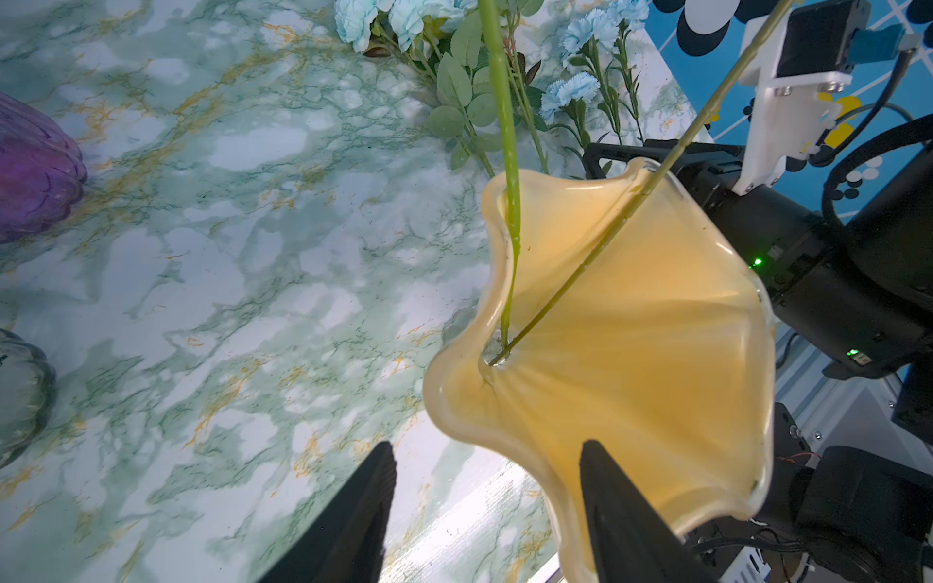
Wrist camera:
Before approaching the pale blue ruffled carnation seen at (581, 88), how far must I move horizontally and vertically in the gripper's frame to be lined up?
right 0.113 m / up 0.097 m
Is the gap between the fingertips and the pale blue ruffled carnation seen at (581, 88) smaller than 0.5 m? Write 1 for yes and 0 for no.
1
